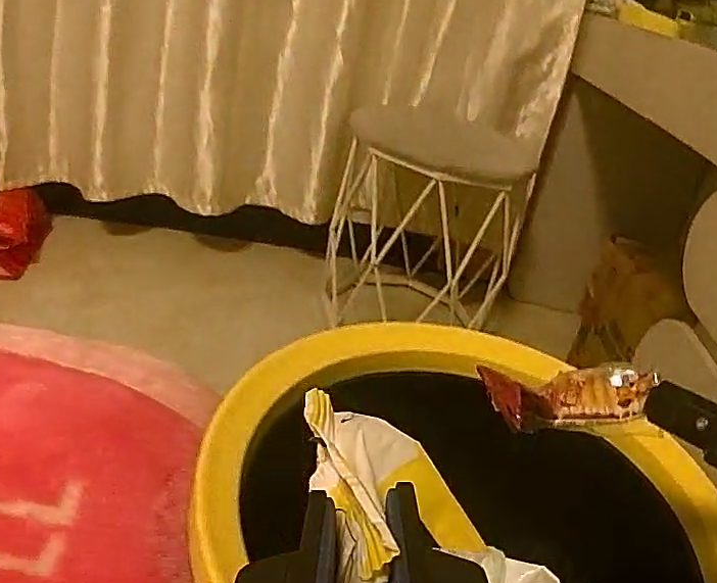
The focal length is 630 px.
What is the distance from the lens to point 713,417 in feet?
0.63

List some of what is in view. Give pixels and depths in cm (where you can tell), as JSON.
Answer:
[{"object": "white wire stool", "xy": [434, 220]}, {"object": "yellow-rimmed black bin", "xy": [240, 419], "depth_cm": 26.1}]

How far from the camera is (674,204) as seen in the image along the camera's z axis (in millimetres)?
1382

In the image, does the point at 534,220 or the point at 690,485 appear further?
the point at 534,220

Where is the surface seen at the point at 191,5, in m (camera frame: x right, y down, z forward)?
(-0.336, -0.594, 1.169)

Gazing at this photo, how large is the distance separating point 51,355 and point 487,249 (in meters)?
0.96

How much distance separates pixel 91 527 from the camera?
0.771 feet

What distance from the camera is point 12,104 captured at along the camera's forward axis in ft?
4.04

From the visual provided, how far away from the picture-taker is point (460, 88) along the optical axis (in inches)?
50.90

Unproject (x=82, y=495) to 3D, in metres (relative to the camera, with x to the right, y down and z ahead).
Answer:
(-0.122, 0.087, 0.247)

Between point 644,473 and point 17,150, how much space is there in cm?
142.8

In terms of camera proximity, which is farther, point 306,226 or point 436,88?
point 306,226

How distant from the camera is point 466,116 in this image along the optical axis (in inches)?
51.52

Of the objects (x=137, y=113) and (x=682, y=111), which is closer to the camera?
(x=682, y=111)

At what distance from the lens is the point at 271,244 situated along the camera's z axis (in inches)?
59.91

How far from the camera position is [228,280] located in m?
1.38

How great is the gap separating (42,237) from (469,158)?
1.00m

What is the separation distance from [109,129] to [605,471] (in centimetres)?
128.0
